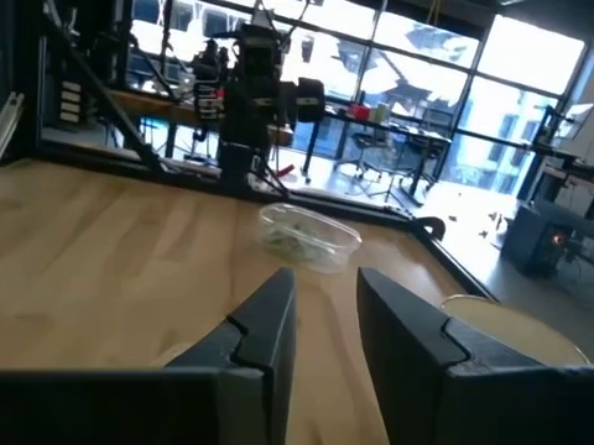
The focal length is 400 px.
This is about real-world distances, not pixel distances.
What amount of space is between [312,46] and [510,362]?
464.0 cm

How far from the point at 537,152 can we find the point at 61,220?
14.121 ft

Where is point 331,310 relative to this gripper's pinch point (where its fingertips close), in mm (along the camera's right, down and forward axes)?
(28, 83, 352)

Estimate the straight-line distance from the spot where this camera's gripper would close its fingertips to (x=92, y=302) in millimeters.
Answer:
337

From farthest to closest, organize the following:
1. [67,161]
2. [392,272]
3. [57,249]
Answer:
[67,161]
[392,272]
[57,249]

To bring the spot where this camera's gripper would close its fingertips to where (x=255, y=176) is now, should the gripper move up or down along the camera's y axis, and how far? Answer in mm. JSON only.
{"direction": "up", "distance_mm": 105}

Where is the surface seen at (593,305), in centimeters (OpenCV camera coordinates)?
(221.9, 62.5, 299.1)

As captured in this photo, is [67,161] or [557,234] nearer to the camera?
[67,161]

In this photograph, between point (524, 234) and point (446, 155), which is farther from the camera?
point (446, 155)

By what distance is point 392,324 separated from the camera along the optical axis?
0.274ft

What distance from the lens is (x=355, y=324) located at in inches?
17.53

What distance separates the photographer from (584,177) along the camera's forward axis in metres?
3.31

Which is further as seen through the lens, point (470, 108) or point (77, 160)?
point (470, 108)

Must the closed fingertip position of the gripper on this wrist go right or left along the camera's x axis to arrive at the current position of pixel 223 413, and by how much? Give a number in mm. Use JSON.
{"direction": "left", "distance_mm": 17}

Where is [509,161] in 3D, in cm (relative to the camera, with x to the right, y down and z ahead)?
(244.6, -70.6, 462.2)

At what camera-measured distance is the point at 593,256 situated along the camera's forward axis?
10.752 ft

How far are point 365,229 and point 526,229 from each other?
318.4 cm

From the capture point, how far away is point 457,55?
14.283 ft

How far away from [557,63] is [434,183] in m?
1.82

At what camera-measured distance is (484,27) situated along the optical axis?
14.100ft

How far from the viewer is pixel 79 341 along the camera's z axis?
32.4 cm

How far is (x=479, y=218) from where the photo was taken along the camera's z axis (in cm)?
431.4

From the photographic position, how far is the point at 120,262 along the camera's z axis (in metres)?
0.45

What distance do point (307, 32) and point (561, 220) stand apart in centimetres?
301.4

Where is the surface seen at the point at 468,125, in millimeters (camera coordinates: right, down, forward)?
(1940, -1099, 4545)

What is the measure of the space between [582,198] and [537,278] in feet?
3.16

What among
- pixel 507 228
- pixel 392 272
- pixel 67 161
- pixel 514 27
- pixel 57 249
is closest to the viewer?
pixel 57 249
